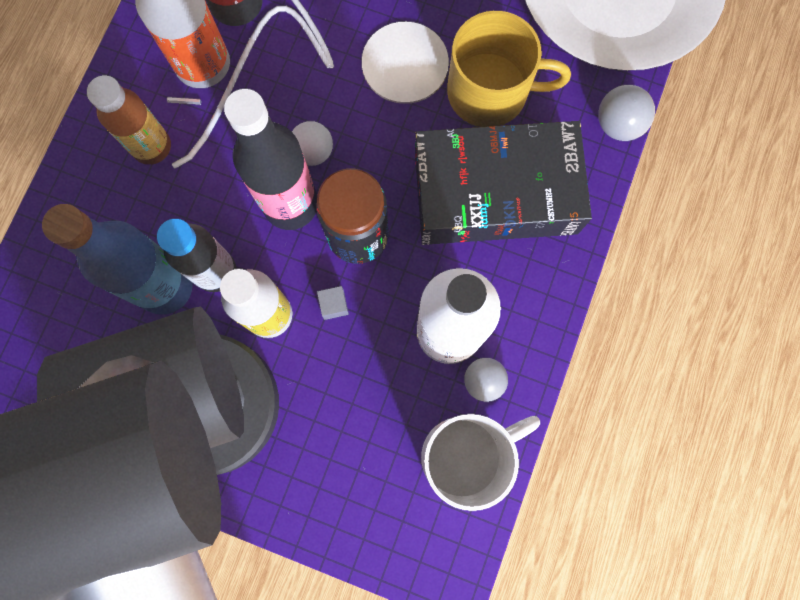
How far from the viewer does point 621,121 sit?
0.74 metres

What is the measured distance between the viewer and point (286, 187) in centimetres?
65.2

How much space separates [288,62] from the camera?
0.81 meters

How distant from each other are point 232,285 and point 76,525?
28.9 centimetres

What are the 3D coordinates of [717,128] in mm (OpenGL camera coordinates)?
(716, 387, -1649)

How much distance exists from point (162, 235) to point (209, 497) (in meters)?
0.29

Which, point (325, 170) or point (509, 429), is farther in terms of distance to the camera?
point (325, 170)

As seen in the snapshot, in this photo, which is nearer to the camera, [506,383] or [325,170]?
[506,383]

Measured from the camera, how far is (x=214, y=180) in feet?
2.57

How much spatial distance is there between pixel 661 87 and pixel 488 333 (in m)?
0.39

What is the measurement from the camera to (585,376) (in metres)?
1.55

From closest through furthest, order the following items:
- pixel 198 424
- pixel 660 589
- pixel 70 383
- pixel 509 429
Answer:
pixel 198 424 < pixel 70 383 < pixel 509 429 < pixel 660 589

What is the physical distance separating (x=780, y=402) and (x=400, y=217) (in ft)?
3.77

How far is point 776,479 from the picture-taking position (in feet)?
4.96

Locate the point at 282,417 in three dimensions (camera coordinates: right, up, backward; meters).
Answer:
(-0.118, -0.118, -0.737)

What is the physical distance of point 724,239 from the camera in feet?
5.26

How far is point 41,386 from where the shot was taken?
508 millimetres
